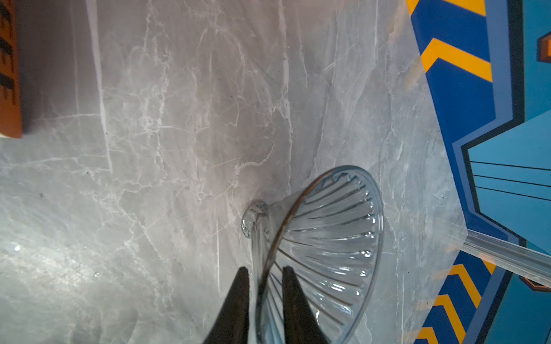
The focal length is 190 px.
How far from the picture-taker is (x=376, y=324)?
1.046ft

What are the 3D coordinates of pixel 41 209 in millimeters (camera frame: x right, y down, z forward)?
(-129, 23, 110)

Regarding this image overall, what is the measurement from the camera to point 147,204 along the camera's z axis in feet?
0.44

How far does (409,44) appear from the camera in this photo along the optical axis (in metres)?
0.24

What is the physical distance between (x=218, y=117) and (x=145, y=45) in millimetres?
59

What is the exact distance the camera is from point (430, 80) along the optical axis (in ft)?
0.97

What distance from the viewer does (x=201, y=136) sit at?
0.14 metres

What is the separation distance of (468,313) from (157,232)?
26.03 inches

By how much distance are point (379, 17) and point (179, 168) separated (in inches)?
9.86

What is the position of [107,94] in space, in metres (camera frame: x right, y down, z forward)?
(-0.096, -0.040, 0.115)

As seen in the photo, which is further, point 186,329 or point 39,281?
point 186,329

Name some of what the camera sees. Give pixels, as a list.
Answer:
- see-through ribbed dripper (331, 238)
- orange box (9, 68)

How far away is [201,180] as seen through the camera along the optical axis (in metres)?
0.15

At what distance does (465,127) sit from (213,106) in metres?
0.41

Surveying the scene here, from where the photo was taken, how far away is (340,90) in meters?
0.20

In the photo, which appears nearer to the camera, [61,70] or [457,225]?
[61,70]

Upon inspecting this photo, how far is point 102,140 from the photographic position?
0.387 feet

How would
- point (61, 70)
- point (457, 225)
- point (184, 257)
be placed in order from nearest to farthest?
point (61, 70) → point (184, 257) → point (457, 225)
